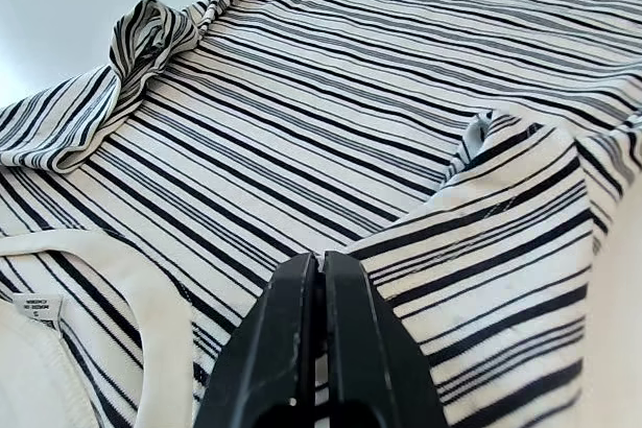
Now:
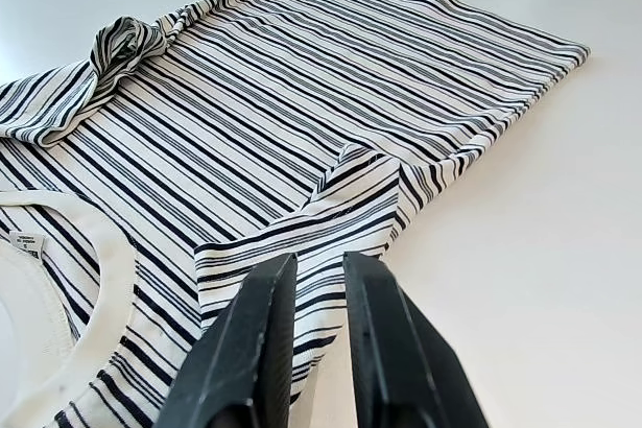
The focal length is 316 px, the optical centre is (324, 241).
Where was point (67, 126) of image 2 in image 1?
[88, 144]
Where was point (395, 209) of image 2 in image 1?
[587, 205]
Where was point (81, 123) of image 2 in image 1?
[106, 139]
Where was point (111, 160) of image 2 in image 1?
[145, 181]
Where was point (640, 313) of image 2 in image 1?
out of view
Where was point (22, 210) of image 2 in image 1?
[34, 260]
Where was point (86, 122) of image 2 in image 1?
[111, 137]
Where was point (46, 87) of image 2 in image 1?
[61, 101]
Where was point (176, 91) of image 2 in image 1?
[217, 87]
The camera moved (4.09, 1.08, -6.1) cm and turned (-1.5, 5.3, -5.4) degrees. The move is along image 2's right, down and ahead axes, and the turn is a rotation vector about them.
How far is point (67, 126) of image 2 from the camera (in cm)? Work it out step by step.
Same point in image 1: (88, 144)
Lens distortion: small
With the camera's turn undone = (88, 144) rotated by (1.5, -5.3, 5.4) degrees = (48, 102)
Shift in y = 102 - 126 = -24 px
Pixels from centre = 102 - 241 = -139 px
Depth = (focal length * move down - pixels from centre * move ahead) / shift = (316 * 1.08 - (-139) * (-6.1)) / (-24) = (341.28 - 847.9) / (-24) = -506.62 / (-24) = 21.1 cm
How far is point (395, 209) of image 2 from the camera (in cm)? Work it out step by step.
Same point in image 1: (587, 205)
Lens distortion: small
With the camera's turn undone = (587, 205) rotated by (1.5, -5.3, 5.4) degrees = (544, 221)
Shift in x = 544 - 395 = 149 px
Pixels from centre = 544 - 324 = 220 px
Depth = (focal length * move right - pixels from centre * move ahead) / shift = (316 * 4.09 - 220 * (-6.1)) / 149 = (1292.44 - (-1342)) / 149 = 2634.44 / 149 = 17.7 cm
